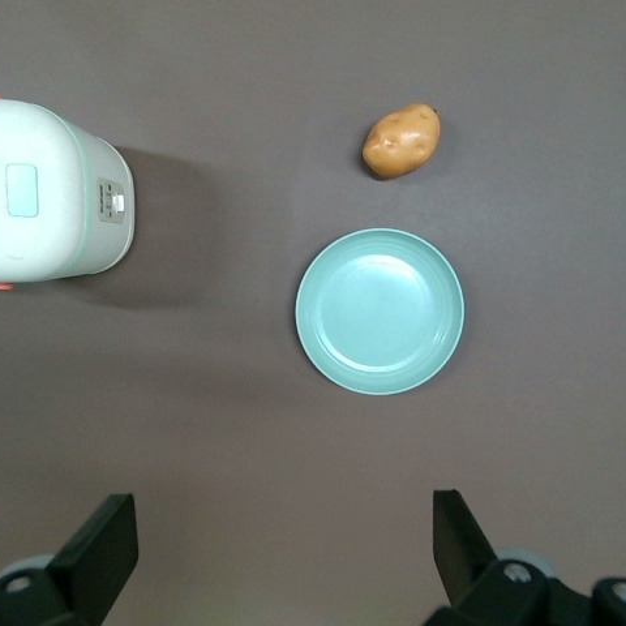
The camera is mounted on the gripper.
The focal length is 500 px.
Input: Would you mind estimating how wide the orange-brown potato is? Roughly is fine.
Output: Approximately 0.09 m
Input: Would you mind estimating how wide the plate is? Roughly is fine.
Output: Approximately 0.20 m
